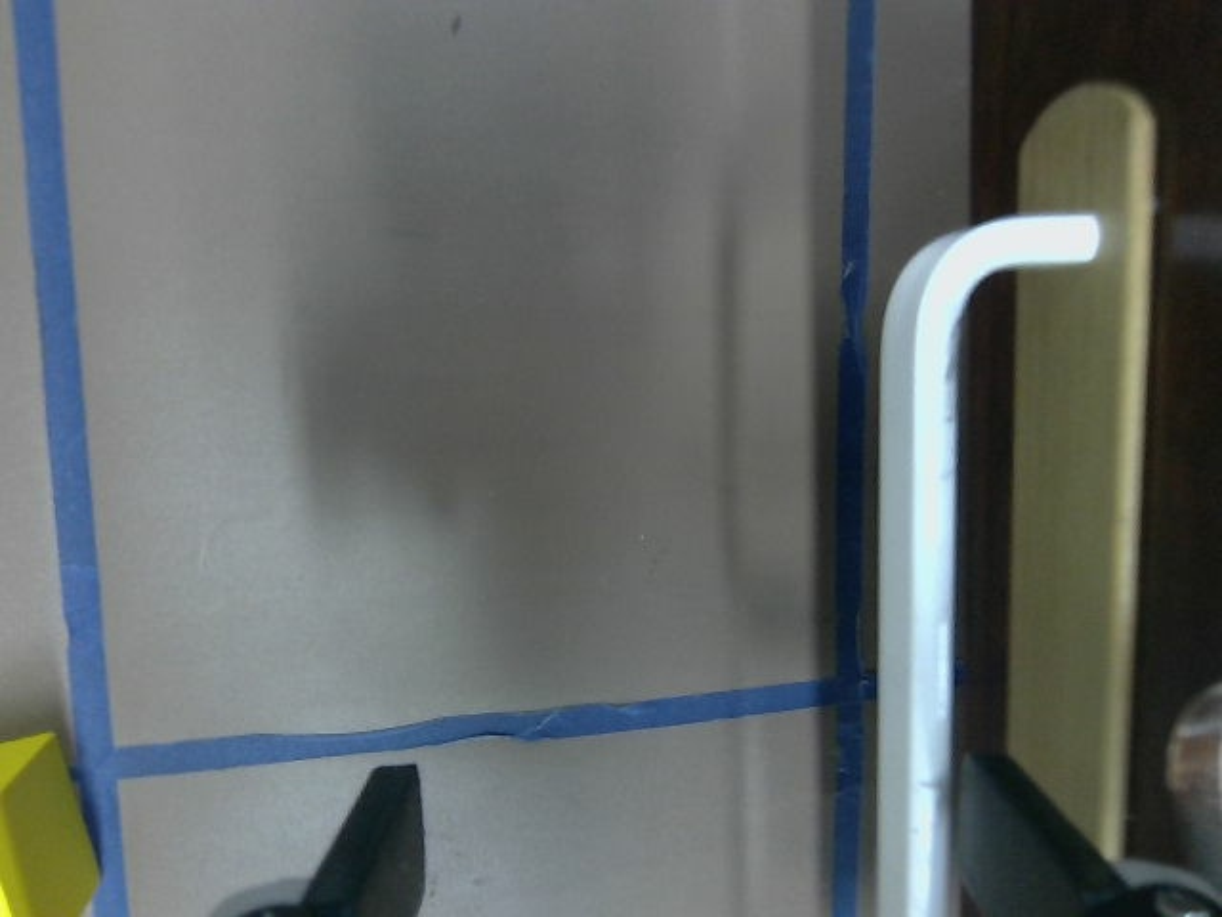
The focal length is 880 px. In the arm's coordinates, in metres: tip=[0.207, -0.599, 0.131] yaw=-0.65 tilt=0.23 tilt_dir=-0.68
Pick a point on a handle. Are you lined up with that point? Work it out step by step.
Handle: pixel (917, 575)
Going straight down, the gripper lands at: (564, 594)
Error right in the picture ≈ 0.060 m
Error up in the picture ≈ 0.028 m
Picture right, in the arm's axes = (cos(yaw), sin(yaw)) = (cos(-0.65), sin(-0.65)) = (0.796, -0.605)
Picture up, in the arm's axes = (-sin(yaw), cos(yaw)) = (0.605, 0.796)
Move = error right × picture right + error up × picture up = 0.060 × (0.796, -0.605) + 0.028 × (0.605, 0.796) = (0.065, -0.014) m
Goal = tip + move = (0.207, -0.599) + (0.065, -0.014) = (0.272, -0.613) m
Length of the move = √(0.065² + (-0.014)²) = 0.066 m
Lined up (within 0.02 m)? 0.066 ≥ 0.02, so no
